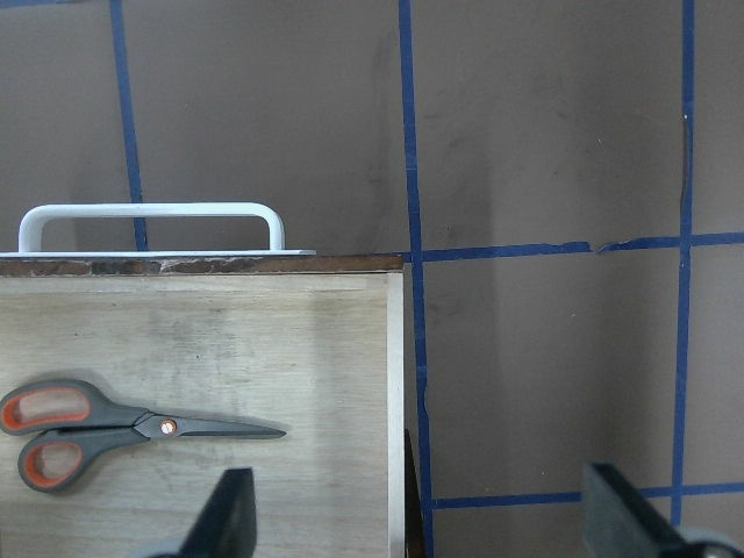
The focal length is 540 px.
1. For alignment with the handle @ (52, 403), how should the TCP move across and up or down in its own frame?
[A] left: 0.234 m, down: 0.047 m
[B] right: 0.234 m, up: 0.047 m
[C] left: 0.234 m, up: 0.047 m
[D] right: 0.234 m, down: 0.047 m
[A] left: 0.234 m, down: 0.047 m
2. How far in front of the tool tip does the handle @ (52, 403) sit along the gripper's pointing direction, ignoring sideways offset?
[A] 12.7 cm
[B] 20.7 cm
[B] 20.7 cm
